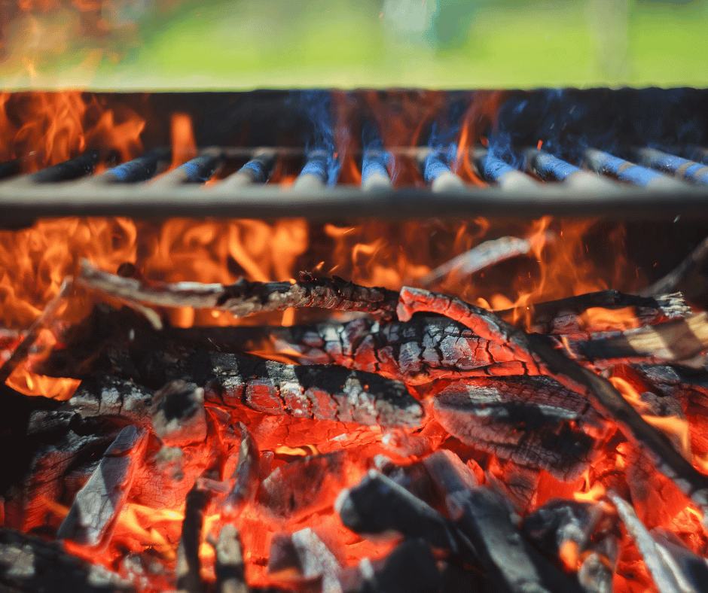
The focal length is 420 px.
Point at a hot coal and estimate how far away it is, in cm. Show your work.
Location: (520, 421)
Edges: (434, 398), (593, 440)
Size in the image = √((593 − 434)² + (440 − 398)²) = 164 px
Physical size ≈ 11.3 cm
Depth = focal length × physical size ÷ size in the image = 420 × 11.3 ÷ 164 = 28.9 cm
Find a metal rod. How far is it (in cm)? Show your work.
Location: (627, 170)
Edges: (584, 156), (682, 186)
Size in the image = √((682 − 584)² + (186 − 156)²) = 102 px
Physical size ≈ 6.6 cm
Depth = focal length × physical size ÷ size in the image = 420 × 6.6 ÷ 102 = 27.2 cm
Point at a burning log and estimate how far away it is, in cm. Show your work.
Location: (243, 294)
Edges: (76, 281), (397, 299)
Size in the image = √((397 − 76)² + (299 − 281)²) = 322 px
Physical size ≈ 19.3 cm
Depth = focal length × physical size ÷ size in the image = 420 × 19.3 ÷ 322 = 25.2 cm
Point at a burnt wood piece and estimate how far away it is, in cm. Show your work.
Location: (270, 383)
Edges: (105, 354), (421, 410)
Size in the image = √((421 − 105)² + (410 − 354)²) = 321 px
Physical size ≈ 23.5 cm
Depth = focal length × physical size ÷ size in the image = 420 × 23.5 ÷ 321 = 30.7 cm
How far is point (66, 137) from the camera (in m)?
0.34
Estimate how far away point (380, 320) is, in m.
0.34
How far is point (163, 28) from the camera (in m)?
0.41
